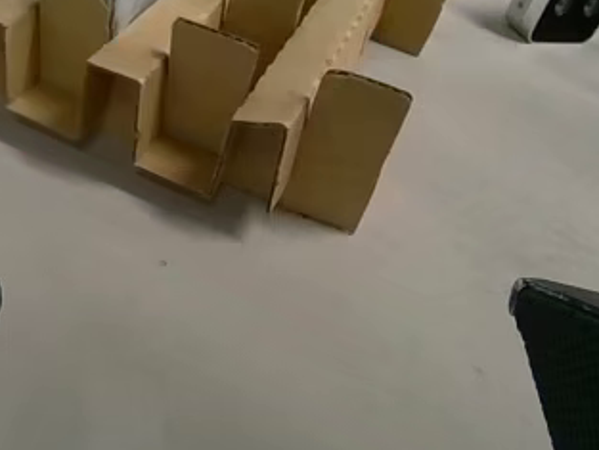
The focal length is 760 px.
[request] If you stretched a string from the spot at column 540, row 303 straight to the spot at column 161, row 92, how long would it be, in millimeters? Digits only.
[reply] 146
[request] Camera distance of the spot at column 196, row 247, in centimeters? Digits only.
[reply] 20.6
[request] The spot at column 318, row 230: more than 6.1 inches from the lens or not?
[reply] Yes.
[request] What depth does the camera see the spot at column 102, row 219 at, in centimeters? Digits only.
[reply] 20.5
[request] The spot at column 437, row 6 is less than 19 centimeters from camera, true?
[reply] No.
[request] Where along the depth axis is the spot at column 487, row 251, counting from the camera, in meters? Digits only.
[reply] 0.241
